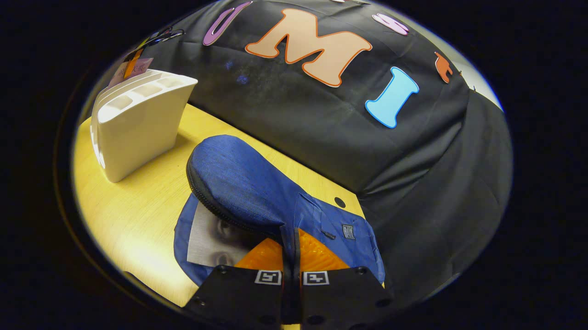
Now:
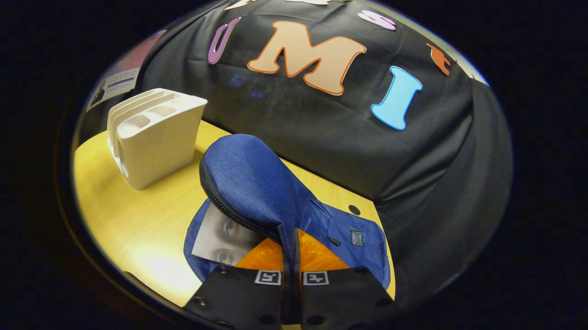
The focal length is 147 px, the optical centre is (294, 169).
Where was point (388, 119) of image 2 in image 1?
[380, 116]
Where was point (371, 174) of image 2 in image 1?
[356, 168]
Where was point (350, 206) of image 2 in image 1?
[335, 198]
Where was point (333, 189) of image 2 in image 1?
[318, 180]
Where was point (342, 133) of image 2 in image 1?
[332, 125]
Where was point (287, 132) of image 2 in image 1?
[276, 120]
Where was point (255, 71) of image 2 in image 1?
[252, 54]
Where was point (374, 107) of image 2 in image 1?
[368, 103]
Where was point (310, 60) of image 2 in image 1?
[312, 49]
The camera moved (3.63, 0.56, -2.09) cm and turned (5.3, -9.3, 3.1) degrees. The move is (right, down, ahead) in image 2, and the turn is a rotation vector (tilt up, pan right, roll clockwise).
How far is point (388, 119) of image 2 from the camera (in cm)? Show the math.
Same point in image 1: (380, 116)
Lens distortion: too large to triangulate
Depth ≈ 45.8 cm
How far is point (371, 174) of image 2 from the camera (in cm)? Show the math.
Same point in image 1: (356, 168)
Lens distortion: too large to triangulate
Depth ≈ 58.0 cm
